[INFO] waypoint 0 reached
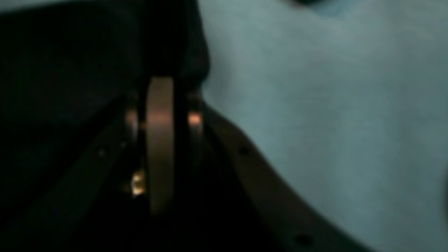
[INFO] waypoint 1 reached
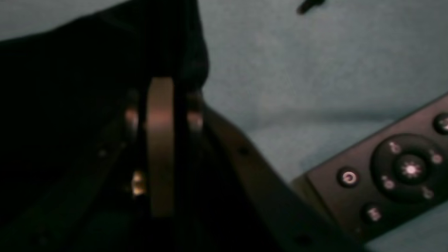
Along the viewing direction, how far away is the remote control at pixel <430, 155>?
6.4 in
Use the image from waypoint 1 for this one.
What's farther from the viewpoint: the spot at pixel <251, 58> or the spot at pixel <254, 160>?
The spot at pixel <251, 58>
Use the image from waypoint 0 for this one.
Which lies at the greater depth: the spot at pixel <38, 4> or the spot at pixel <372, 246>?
The spot at pixel <372, 246>
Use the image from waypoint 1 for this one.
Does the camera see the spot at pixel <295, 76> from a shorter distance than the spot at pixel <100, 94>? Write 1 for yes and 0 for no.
0
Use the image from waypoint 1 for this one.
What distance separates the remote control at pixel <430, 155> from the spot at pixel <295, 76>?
2.7 in
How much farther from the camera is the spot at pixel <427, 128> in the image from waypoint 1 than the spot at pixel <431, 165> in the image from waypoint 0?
1.0 in
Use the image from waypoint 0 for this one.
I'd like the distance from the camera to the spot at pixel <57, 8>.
4.1 in
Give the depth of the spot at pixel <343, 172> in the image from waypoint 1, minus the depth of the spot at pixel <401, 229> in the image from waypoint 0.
0.9 in
